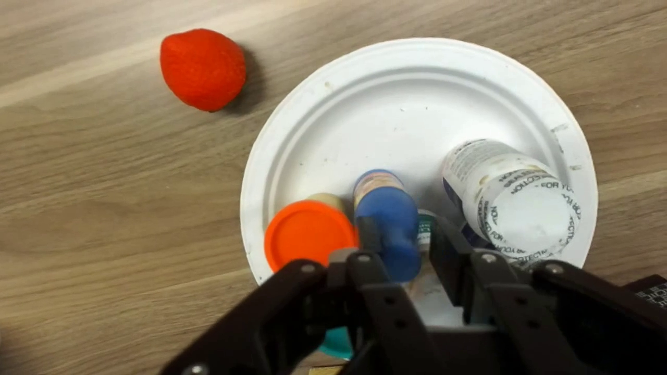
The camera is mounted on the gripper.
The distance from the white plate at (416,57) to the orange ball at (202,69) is 11 centimetres.
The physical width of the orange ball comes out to 4 centimetres.
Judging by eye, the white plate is 21 centimetres from the camera.
